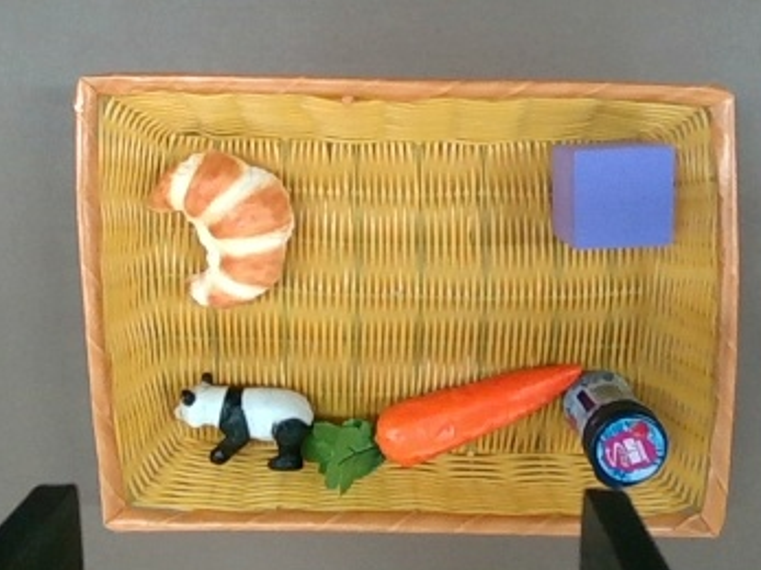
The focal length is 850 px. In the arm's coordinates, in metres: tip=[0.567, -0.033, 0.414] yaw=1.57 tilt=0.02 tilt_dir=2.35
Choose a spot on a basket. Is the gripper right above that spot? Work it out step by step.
Basket: at (428, 279)
Going straight down, the gripper lands at: (363, 263)
Offset right in the picture ≈ 0.043 m
Offset up in the picture ≈ -0.012 m
Picture right, in the arm's axes = (cos(yaw), sin(yaw)) = (cos(1.57), sin(1.57)) = (0.001, 1.000)
Picture up, in the arm's axes = (-sin(yaw), cos(yaw)) = (-1.000, 0.001)
Move = offset right · picture right + offset up · picture up = 0.043 · (0.001, 1.000) + (-0.012) · (-1.000, 0.001) = (0.012, 0.043) m
Goal = tip + move = (0.567, -0.033) + (0.012, 0.043) = (0.579, 0.010) m
Distance to move = √(0.012² + 0.043²) = 0.045 m
Lined up (within 0.02 m)? 0.045 ≥ 0.02, so no
